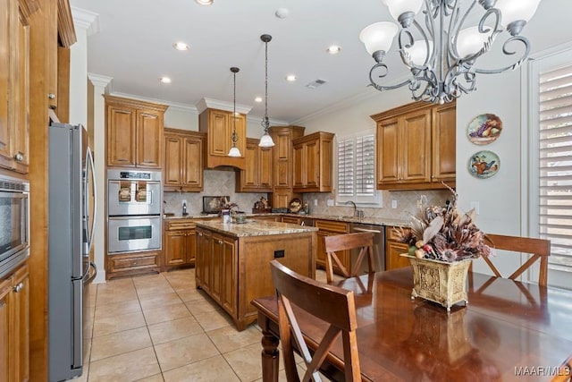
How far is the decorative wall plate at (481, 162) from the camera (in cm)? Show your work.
Endpoints: (467, 164), (500, 164)
Real size ≈ 30.7 cm
Apparent size = 500 − 467 = 33 px
Focal length ≈ 290 px
Distance = focal length × real size ÷ apparent size = 290 × 30.7 ÷ 33 = 269.8 cm
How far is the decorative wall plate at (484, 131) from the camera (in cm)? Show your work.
Endpoints: (466, 129), (502, 129)
Real size ≈ 33.9 cm
Apparent size = 502 − 466 = 36 px
Distance = focal length × real size ÷ apparent size = 290 × 33.9 ÷ 36 = 273.1 cm
